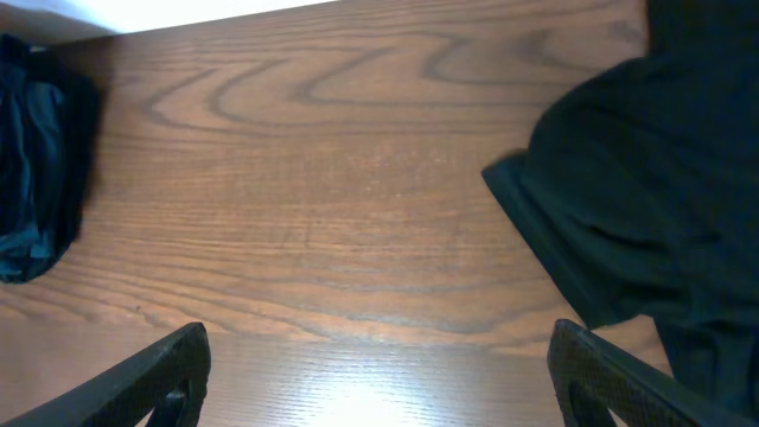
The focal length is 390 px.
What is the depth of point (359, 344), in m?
0.344
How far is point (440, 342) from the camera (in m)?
0.328
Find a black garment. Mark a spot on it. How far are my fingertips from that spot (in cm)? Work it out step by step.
Where the fingertips would meet: pixel (375, 353), depth ≈ 9.5 cm
Black garment: pixel (49, 99), depth ≈ 40.1 cm
Forward = object depth - fingertip depth = 40.1 - 9.5 = 30.6 cm
Right of the fingertips ≈ -34.4 cm
Down from the fingertips ≈ -15.4 cm
Straight-line distance = √(forward² + right² + down²) = √(30.6² + (-34.4)² + (-15.4)²) = 48.5 cm
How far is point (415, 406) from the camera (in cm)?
32.4
